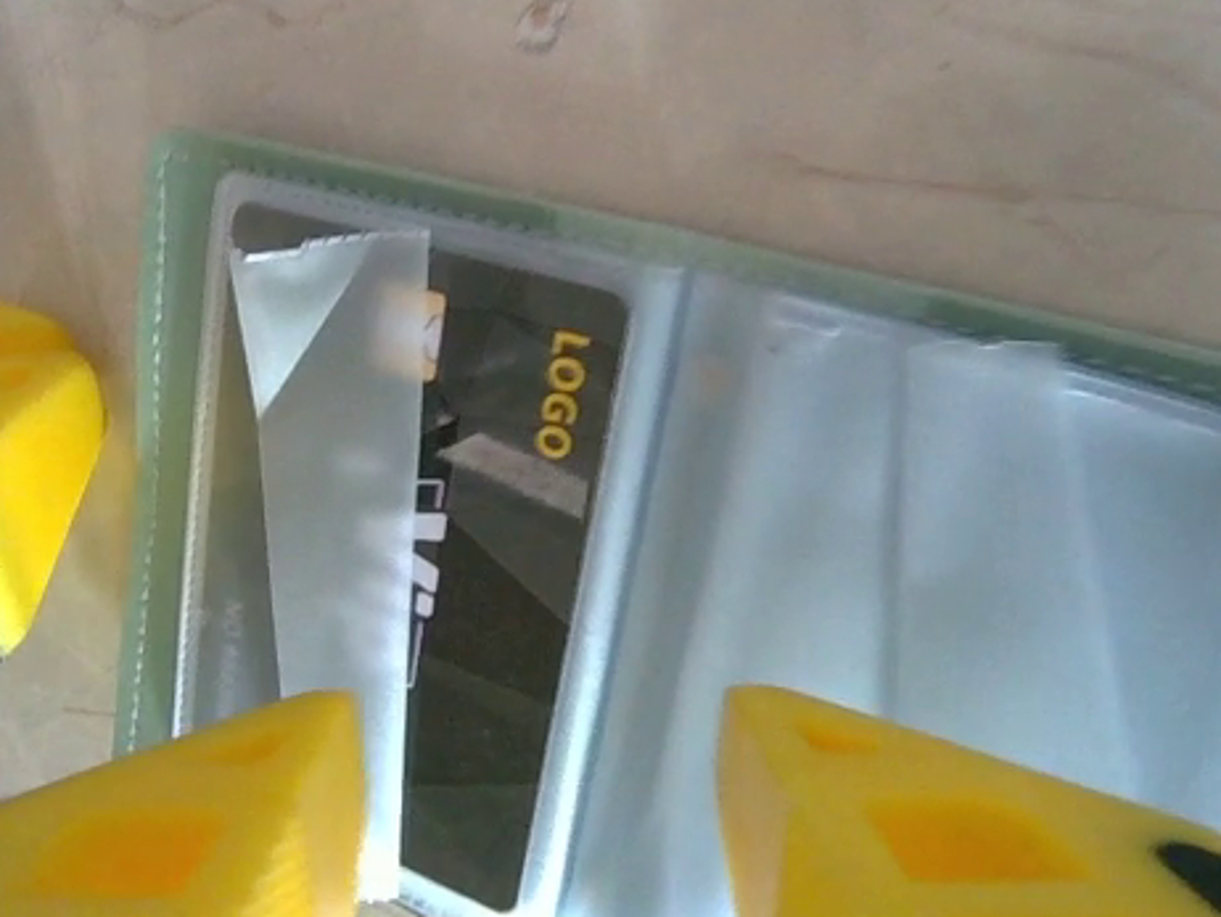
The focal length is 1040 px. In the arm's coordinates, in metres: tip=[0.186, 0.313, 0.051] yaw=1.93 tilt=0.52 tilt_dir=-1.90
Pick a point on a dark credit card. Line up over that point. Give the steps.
Dark credit card: pixel (511, 590)
Going straight down, the gripper lands at: (644, 617)
Error right in the image: about -0.016 m
Error up in the image: about 0.002 m
Image right, in the arm's axes = (cos(yaw), sin(yaw)) = (cos(1.93), sin(1.93)) = (-0.352, 0.936)
Image up, in the arm's axes = (-sin(yaw), cos(yaw)) = (-0.936, -0.352)
Move = error right * image right + error up * image up = -0.016 * (-0.352, 0.936) + 0.002 * (-0.936, -0.352) = (0.004, -0.016) m
Target = tip + move = (0.186, 0.313) + (0.004, -0.016) = (0.190, 0.297) m
Length of the move = sqrt(0.004^2 + (-0.016)^2) = 0.016 m
Already lined up (within 0.02 m)? 0.016 < 0.02, so yes
